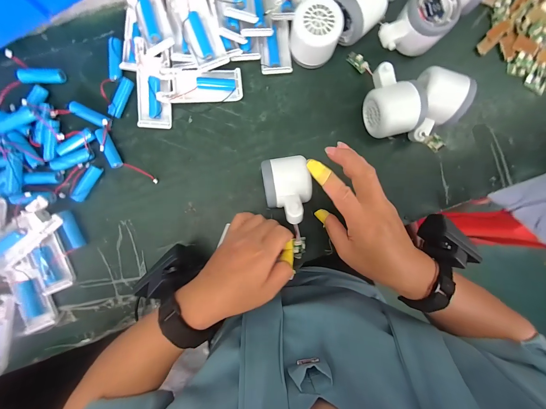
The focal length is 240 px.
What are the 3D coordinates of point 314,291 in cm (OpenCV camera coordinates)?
(6.9, 14.5, 39.6)

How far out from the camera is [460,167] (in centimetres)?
32.7

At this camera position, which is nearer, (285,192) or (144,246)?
(285,192)

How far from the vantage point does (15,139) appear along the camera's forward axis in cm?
29.5

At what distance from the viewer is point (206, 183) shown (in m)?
0.322

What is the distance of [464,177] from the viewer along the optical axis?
33.0 cm

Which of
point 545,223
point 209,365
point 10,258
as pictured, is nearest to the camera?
point 209,365

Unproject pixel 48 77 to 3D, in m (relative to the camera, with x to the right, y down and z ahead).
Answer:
(-0.281, -0.160, 0.298)

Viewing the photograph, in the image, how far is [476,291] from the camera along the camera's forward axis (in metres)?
0.292

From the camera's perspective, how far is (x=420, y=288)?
248 millimetres

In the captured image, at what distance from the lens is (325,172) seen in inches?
9.06

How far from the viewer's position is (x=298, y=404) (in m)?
0.222

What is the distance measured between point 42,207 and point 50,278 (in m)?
0.091

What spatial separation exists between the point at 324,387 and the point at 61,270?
348 millimetres

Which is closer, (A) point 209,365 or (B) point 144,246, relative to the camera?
(A) point 209,365

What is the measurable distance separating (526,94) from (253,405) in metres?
0.514

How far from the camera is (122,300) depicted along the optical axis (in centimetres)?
31.8

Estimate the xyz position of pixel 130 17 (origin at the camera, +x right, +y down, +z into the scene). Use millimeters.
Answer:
(-180, -238, 302)

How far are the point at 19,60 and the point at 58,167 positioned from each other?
141mm

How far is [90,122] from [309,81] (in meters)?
0.295

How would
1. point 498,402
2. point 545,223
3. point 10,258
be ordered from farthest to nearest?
point 545,223, point 10,258, point 498,402

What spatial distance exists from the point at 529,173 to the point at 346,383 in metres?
0.368

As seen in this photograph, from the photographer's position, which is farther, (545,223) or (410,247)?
(545,223)
